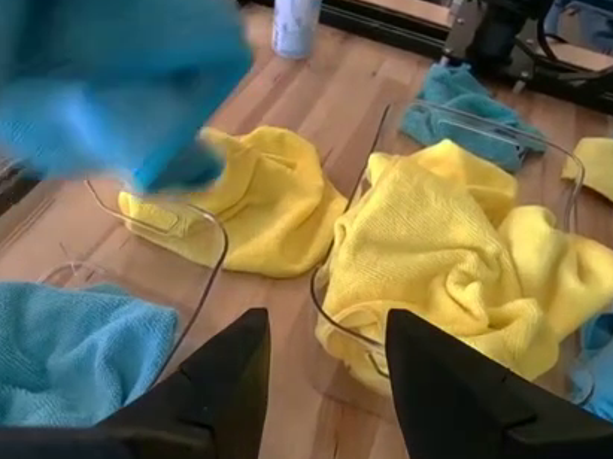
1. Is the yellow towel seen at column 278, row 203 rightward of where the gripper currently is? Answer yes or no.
no
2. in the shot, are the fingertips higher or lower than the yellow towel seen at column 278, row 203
The fingertips are lower in the shot.
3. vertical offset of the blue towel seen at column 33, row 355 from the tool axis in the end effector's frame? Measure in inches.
Go 4 inches down.
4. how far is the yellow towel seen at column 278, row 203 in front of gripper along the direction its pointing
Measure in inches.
14 inches along the approach axis.
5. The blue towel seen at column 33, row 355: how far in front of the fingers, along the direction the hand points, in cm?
Roughly 15 centimetres.
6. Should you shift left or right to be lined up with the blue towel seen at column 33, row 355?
Left, judging by the image.
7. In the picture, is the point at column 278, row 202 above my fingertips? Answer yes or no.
Yes.
